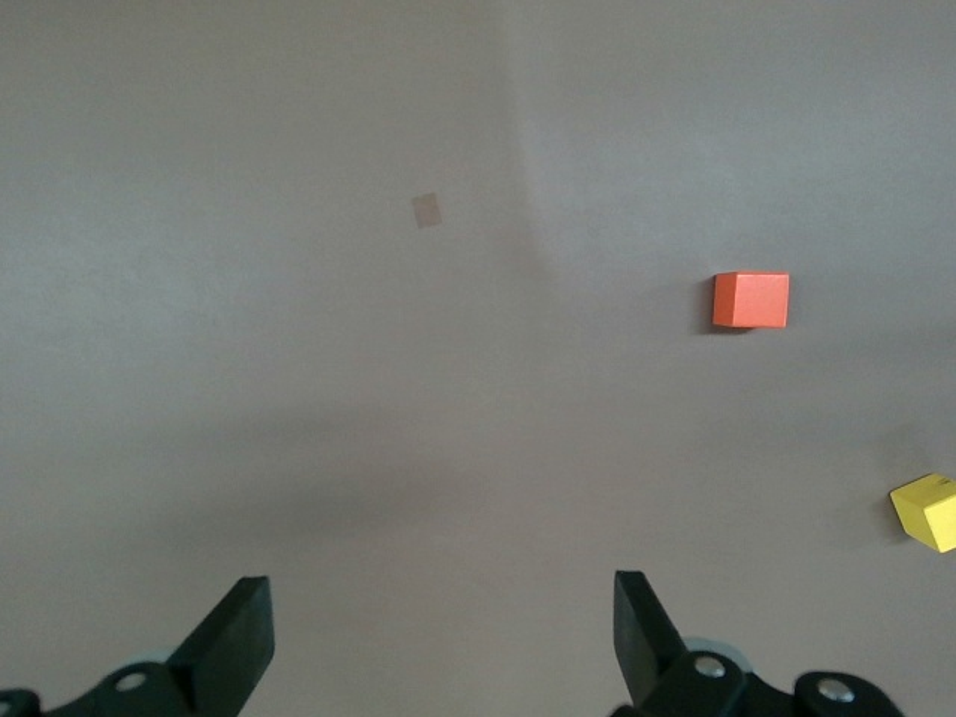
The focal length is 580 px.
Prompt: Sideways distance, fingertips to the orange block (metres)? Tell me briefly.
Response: 0.25 meters to the right.

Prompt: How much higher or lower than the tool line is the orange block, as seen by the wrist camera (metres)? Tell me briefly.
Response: Looks like 0.09 meters up.

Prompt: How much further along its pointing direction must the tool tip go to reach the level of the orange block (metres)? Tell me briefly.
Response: Roughly 0.36 meters ahead of the tips.

